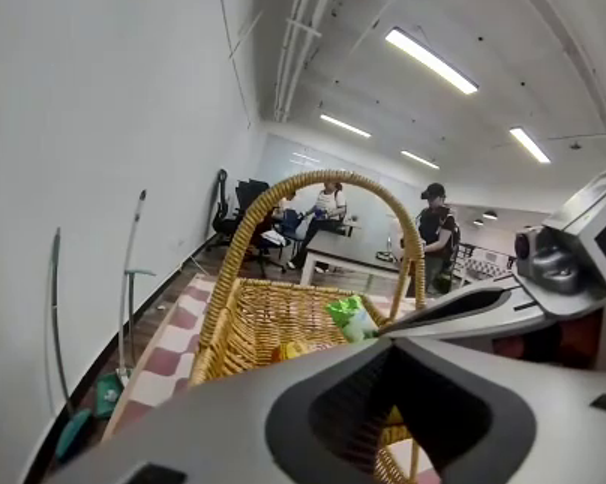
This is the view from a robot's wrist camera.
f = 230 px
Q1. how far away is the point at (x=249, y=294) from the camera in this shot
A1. The depth is 25.6 cm.

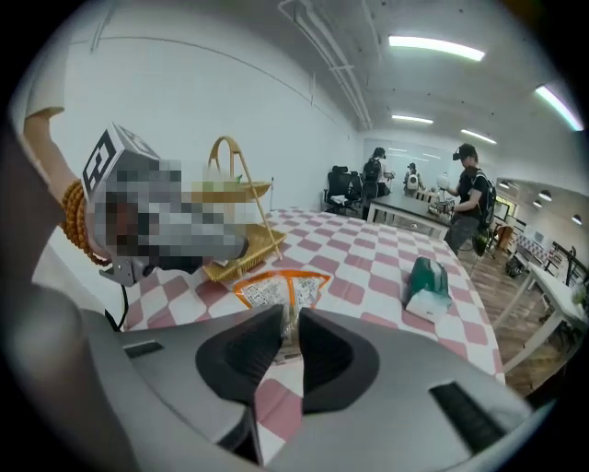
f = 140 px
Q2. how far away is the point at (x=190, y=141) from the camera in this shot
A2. The depth is 74.7 cm.

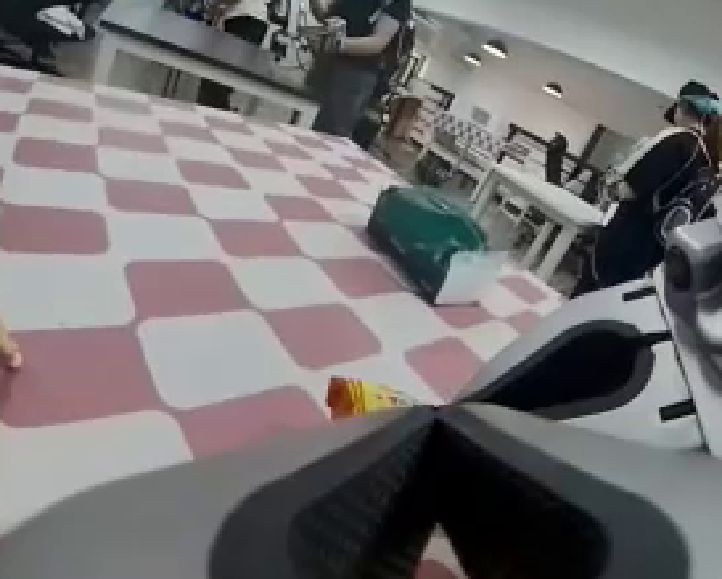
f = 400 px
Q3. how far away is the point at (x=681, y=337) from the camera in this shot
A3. The depth is 11.7 cm.

